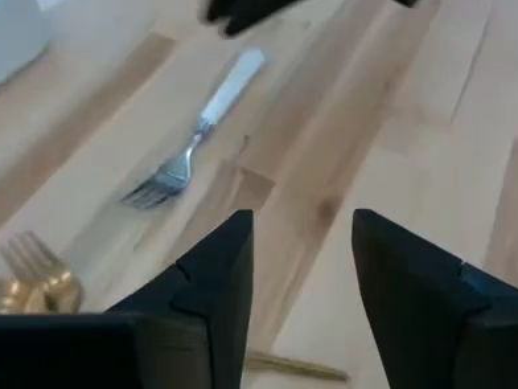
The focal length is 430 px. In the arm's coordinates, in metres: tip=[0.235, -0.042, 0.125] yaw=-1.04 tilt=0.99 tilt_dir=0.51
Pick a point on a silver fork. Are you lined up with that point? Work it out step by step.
Silver fork: pixel (168, 183)
Spot straight below the gripper: (273, 353)
Offset right in the picture ≈ -0.069 m
Offset up in the picture ≈ 0.102 m
Picture right, in the arm's axes = (cos(yaw), sin(yaw)) = (cos(-1.04), sin(-1.04)) = (0.506, -0.862)
Picture up, in the arm's axes = (-sin(yaw), cos(yaw)) = (0.862, 0.506)
Move = offset right × picture right + offset up × picture up = -0.069 × (0.506, -0.862) + 0.102 × (0.862, 0.506) = (0.053, 0.111) m
Target = tip + move = (0.235, -0.042) + (0.053, 0.111) = (0.288, 0.069) m
Distance to move = √(0.053² + 0.111²) = 0.123 m
Lined up (within 0.02 m)? 0.123 ≥ 0.02, so no
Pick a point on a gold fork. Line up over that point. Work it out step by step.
Gold fork: pixel (38, 267)
Spot straight below the gripper: (273, 353)
Offset right in the picture ≈ -0.136 m
Offset up in the picture ≈ 0.044 m
Picture right, in the arm's axes = (cos(yaw), sin(yaw)) = (cos(-1.04), sin(-1.04)) = (0.506, -0.862)
Picture up, in the arm's axes = (-sin(yaw), cos(yaw)) = (0.862, 0.506)
Move = offset right × picture right + offset up × picture up = -0.136 × (0.506, -0.862) + 0.044 × (0.862, 0.506) = (-0.031, 0.139) m
Target = tip + move = (0.235, -0.042) + (-0.031, 0.139) = (0.204, 0.097) m
Distance to move = √((-0.031)² + 0.139²) = 0.142 m
Already lined up (within 0.02 m)? 0.142 ≥ 0.02, so no
